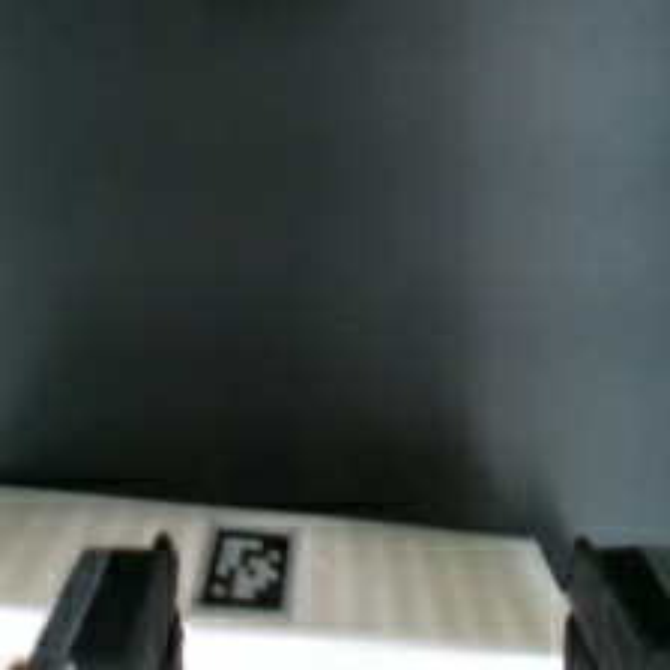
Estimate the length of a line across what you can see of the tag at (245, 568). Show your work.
True size ≈ 1.9 cm
Edge pixels: (211, 565), (285, 573)
Apparent size = √((285 − 211)² + (573 − 565)²) = 74 px
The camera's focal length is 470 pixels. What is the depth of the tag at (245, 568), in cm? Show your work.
Distance = focal length × true size ÷ apparent size = 470 × 1.9 ÷ 74 = 12.1 cm
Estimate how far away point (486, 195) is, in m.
0.13
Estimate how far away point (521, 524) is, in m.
0.14
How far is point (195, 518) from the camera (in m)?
0.13
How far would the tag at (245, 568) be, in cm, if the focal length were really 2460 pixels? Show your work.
Distance = focal length × true size ÷ apparent size = 2460 × 1.9 ÷ 74 = 63.2 cm
